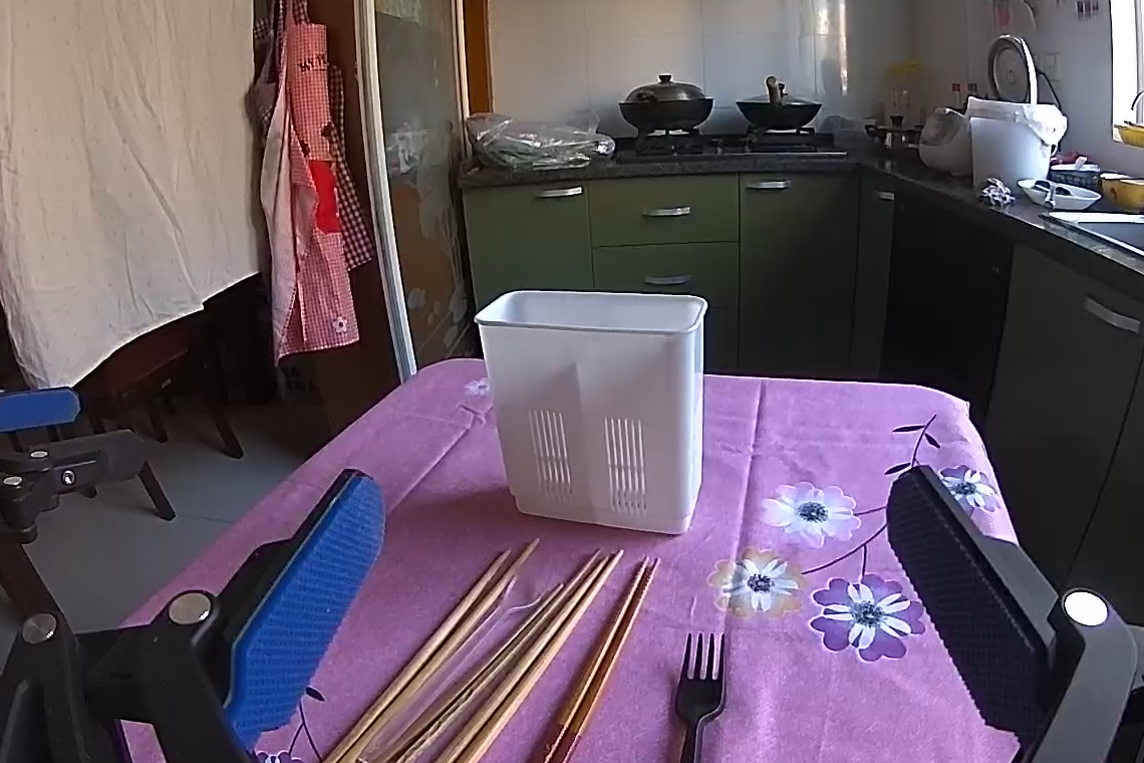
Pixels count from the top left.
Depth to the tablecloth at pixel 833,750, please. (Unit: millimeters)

Its depth is about 237 millimeters.

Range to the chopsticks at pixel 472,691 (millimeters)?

The camera is 286 millimeters from the chopsticks at pixel 472,691.

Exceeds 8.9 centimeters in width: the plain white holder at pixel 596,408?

yep

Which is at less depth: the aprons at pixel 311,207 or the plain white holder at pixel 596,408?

The plain white holder, by the look of it.

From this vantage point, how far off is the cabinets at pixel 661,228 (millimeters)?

It's 1929 millimeters away.

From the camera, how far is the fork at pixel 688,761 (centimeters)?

Maybe 23.9 centimeters.

